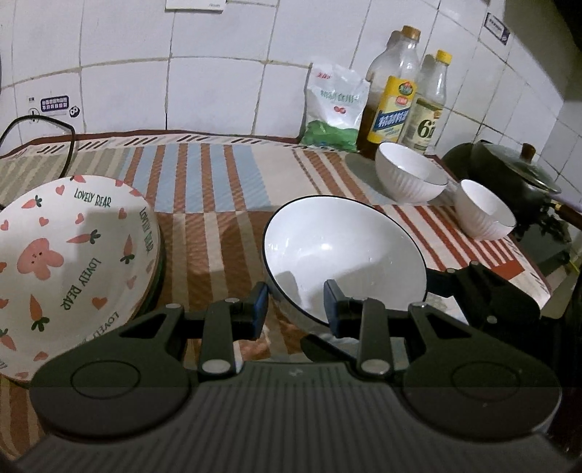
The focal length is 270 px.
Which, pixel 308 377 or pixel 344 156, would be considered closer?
pixel 308 377

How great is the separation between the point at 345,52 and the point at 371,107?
110 millimetres

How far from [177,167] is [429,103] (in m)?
0.451

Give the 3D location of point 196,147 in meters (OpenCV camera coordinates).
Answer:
(-0.142, -0.114, 0.369)

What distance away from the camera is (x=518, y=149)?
2.363ft

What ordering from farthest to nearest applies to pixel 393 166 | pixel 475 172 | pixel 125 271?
1. pixel 475 172
2. pixel 393 166
3. pixel 125 271

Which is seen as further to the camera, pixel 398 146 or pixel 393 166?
pixel 398 146

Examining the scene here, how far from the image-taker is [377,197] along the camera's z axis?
1.239ft

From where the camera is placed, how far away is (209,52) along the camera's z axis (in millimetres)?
334

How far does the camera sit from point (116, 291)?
162 millimetres

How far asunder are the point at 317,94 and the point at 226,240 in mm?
302

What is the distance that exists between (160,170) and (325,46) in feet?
1.054

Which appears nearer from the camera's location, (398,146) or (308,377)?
(308,377)

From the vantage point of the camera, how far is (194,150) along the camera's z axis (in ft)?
1.194

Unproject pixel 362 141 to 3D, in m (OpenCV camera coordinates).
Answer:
(0.126, -0.154, 0.472)

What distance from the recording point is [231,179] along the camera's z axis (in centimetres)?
33.0

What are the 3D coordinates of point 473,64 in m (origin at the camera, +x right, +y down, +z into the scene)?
(0.423, -0.378, 0.451)

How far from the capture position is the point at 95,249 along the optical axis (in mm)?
181

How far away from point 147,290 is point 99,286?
5.7cm

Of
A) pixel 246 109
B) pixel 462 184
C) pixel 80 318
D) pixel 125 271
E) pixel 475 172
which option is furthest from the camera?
pixel 475 172

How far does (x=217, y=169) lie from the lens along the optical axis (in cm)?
34.0

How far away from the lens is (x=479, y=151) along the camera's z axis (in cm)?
51.3

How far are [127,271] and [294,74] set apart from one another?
1.256ft
